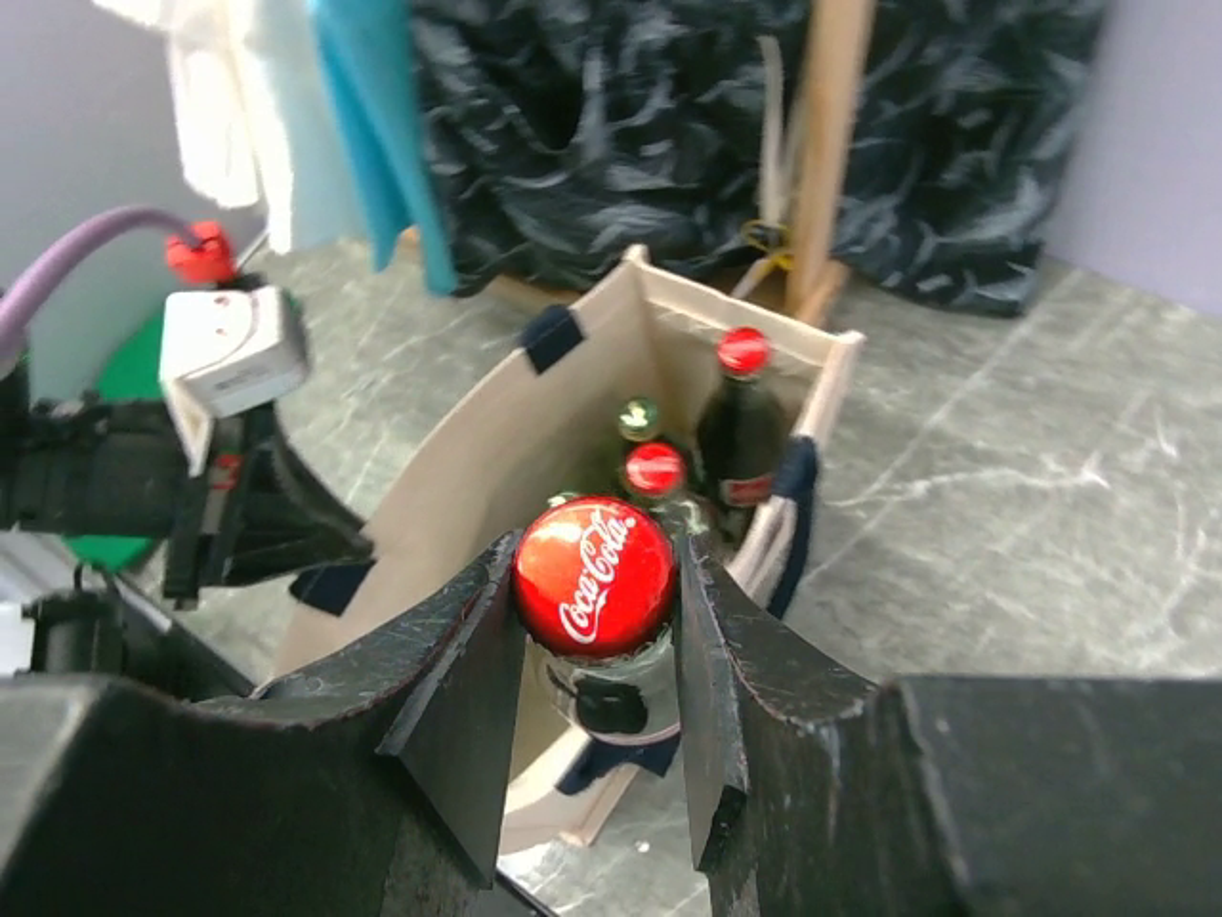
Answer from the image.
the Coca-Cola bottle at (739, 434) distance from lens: 44 cm
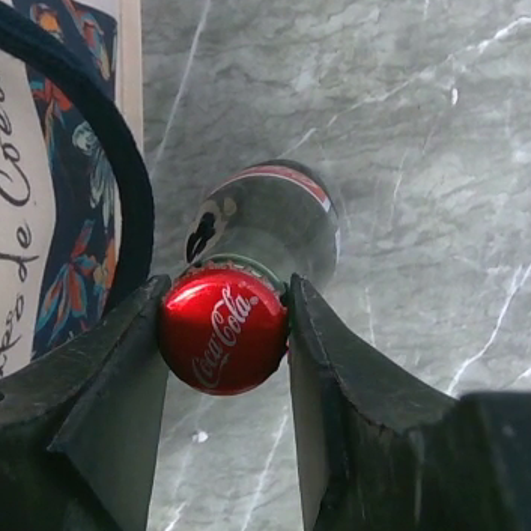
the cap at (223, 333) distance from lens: 12 cm
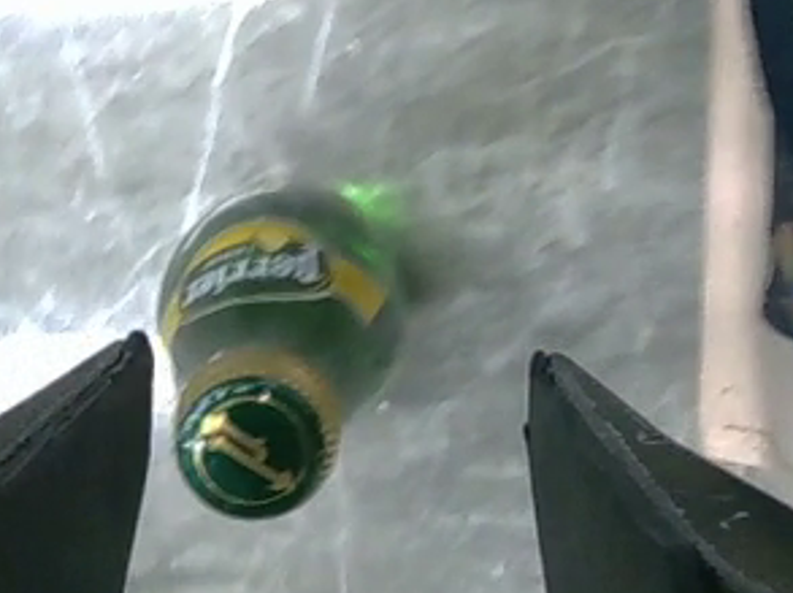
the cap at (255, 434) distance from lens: 18 cm
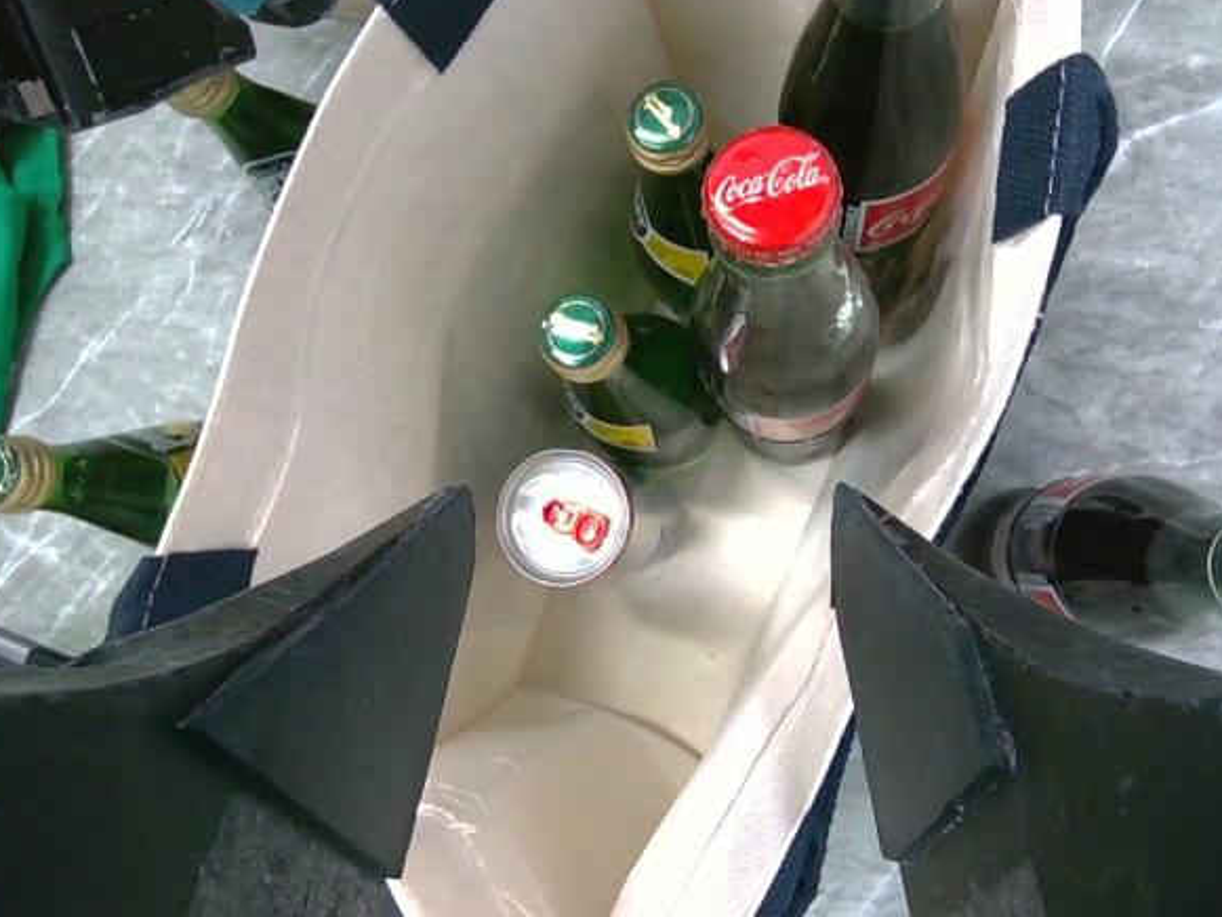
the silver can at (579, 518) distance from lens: 31 cm
